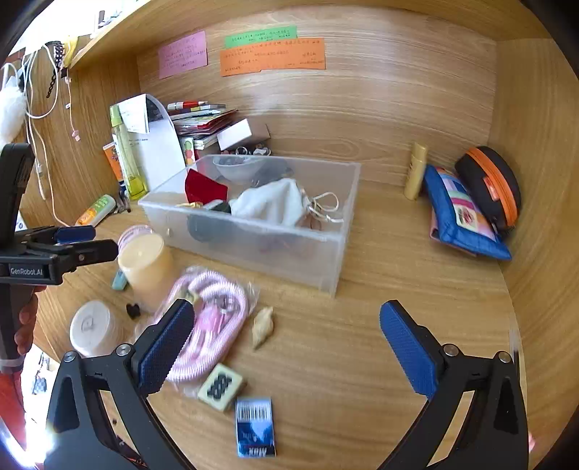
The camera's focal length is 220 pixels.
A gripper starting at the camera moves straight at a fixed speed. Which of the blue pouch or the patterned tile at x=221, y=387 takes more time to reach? the blue pouch
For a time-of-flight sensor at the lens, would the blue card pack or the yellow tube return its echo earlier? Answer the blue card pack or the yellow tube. the blue card pack
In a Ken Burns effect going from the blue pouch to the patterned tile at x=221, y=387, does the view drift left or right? left
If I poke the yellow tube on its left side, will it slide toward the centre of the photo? no
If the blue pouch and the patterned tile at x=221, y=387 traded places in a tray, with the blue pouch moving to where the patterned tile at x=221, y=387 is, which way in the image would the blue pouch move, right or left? left
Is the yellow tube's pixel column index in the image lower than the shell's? no
